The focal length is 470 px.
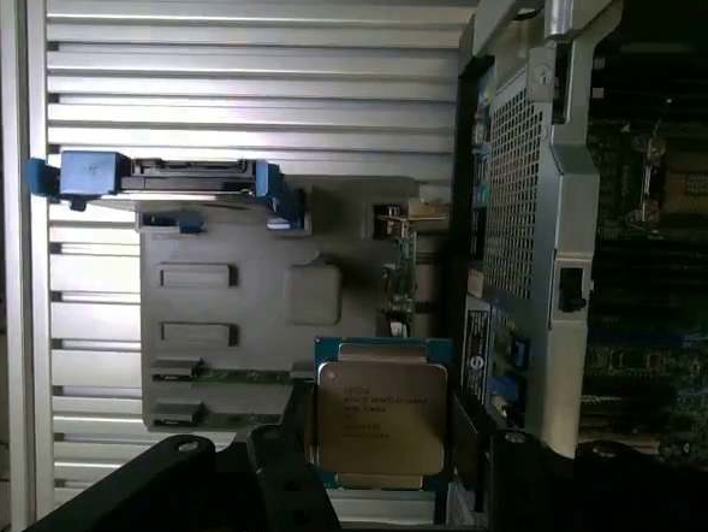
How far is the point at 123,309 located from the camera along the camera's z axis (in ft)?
1.24

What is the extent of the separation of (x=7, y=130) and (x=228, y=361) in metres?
0.26

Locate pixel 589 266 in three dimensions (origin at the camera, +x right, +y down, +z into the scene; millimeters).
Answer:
(103, 0, 208)

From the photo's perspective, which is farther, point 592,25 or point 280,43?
point 280,43

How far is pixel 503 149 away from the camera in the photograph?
28.5 centimetres

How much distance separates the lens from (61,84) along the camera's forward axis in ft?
1.20

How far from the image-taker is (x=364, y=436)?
0.14m

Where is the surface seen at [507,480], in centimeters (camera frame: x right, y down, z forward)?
(2.9, 4.1, 9.0)

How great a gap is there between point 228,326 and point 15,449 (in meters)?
0.21

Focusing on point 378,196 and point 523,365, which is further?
point 378,196

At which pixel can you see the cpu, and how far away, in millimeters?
(380, 419), 142 millimeters

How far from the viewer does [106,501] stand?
0.08 meters

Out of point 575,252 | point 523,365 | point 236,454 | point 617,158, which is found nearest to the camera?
point 236,454

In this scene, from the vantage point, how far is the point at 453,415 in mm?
140

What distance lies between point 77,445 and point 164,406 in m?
0.09

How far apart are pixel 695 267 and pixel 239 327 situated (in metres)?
0.35

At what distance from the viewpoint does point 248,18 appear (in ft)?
1.19

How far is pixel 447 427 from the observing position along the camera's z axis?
14.3cm
